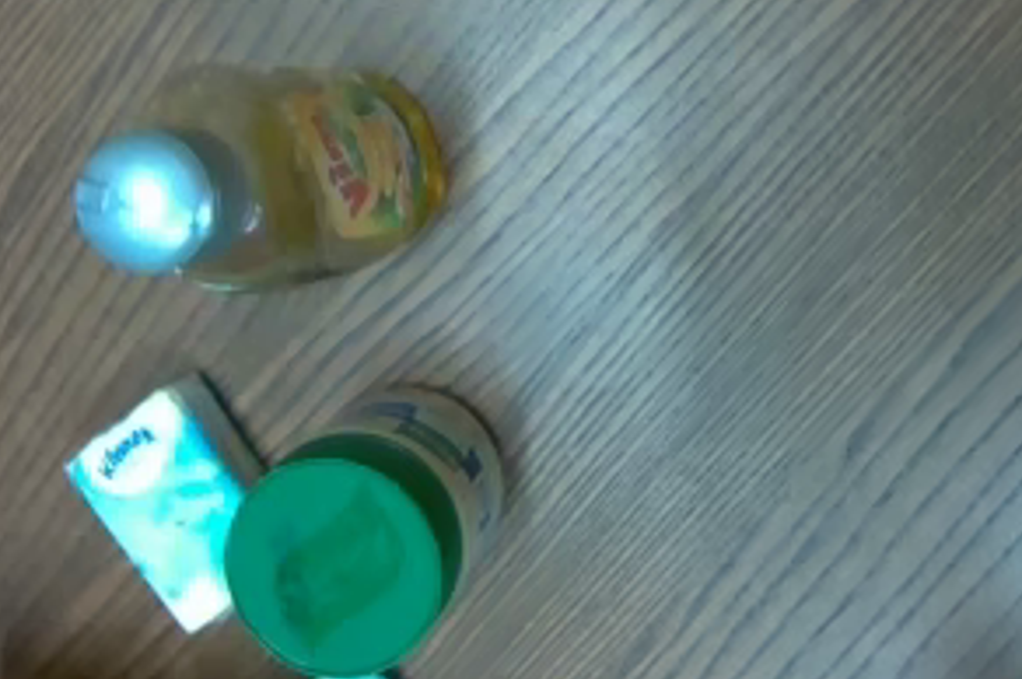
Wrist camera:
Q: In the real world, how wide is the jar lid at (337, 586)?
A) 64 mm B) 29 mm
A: A
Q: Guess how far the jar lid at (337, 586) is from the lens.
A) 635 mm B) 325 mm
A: B
